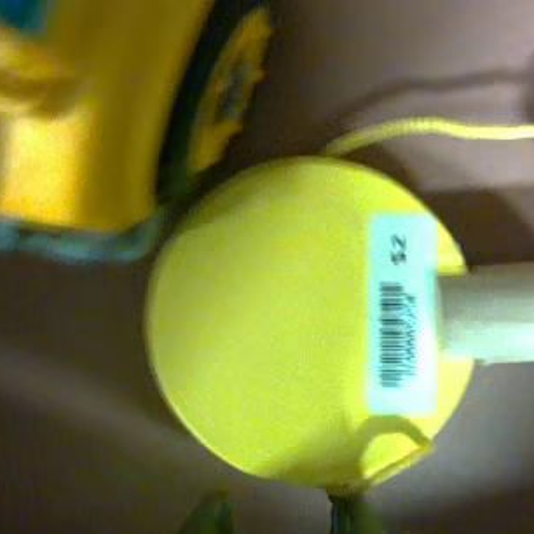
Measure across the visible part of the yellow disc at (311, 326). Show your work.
True size: about 5.1 cm
Opposite edges: (223, 459), (403, 189)
Apparent size = sqrt((403 - 223)^2 + (459 - 189)^2) = 324 px
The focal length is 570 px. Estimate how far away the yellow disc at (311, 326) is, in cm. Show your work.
Distance from the camera = focal length * true size / apparent size = 570 * 5.1 / 324 = 9.0 cm
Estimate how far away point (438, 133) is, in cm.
9.0
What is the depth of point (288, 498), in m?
0.112
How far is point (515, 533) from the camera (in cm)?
10.8
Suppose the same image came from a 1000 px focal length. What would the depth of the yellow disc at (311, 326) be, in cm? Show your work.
Distance from the camera = focal length * true size / apparent size = 1000 * 5.1 / 324 = 15.7 cm
